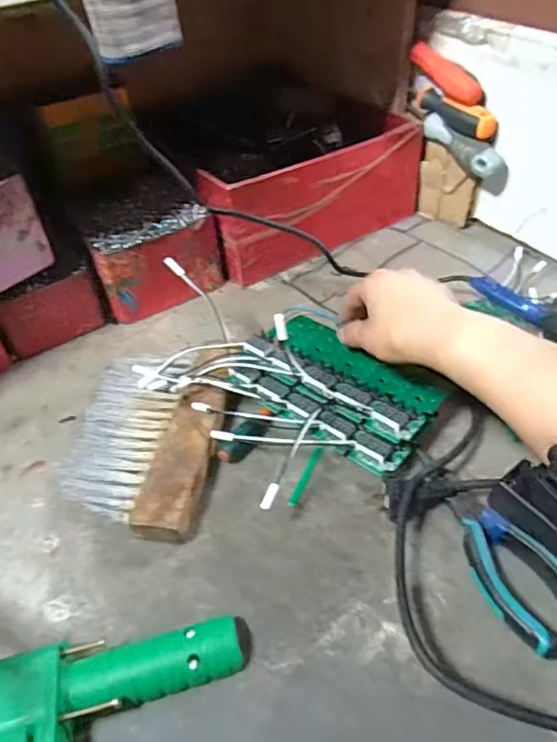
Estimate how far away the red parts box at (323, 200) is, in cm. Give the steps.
Edge pixels: (200, 196), (421, 131)
Actual size ≈ 27.6 cm
Size in the image = sqrt((421 - 200)^2 + (196 - 131)^2) = 230 px
Focal length ≈ 540 px
Depth = focal length * actual size / size in the image = 540 * 27.6 / 230 = 64.8 cm
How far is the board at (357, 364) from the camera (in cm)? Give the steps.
Edge pixels: (286, 328), (443, 401)
Actual size ≈ 14.5 cm
Size in the image = sqrt((443 - 286)^2 + (401 - 328)^2) = 173 px
Depth = focal length * actual size / size in the image = 540 * 14.5 / 173 = 45.3 cm
